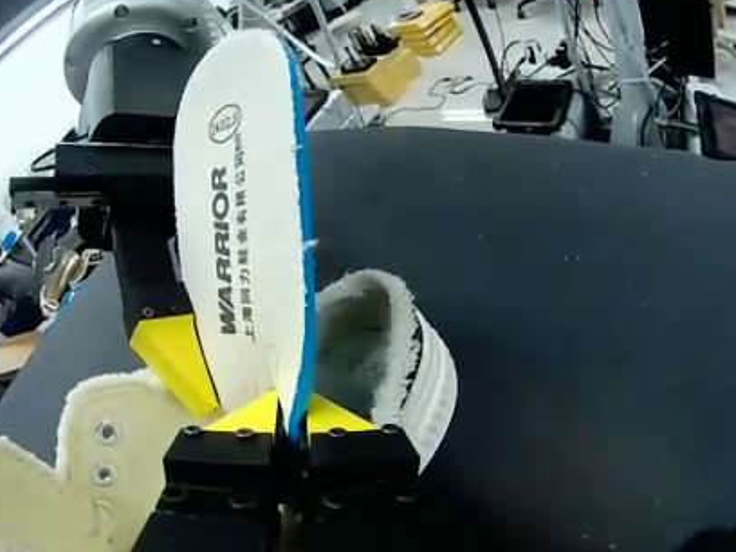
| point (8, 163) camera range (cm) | 256 |
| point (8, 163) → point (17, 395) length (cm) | 414 |
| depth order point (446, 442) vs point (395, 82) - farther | point (395, 82) |
